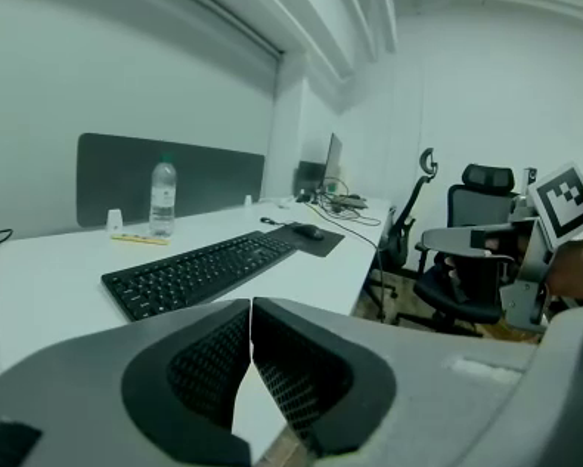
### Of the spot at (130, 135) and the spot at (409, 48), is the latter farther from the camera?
Yep

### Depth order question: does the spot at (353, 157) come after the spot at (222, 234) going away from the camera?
Yep

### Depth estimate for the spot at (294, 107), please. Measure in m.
Roughly 1.345 m from the viewpoint.

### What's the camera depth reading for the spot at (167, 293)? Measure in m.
I'd estimate 0.310 m.

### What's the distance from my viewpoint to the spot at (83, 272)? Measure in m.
Estimated at 0.300 m.

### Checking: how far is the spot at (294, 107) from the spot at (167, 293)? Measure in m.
Best guess: 1.416 m.

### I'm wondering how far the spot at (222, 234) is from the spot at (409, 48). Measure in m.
Straight line: 2.580 m.

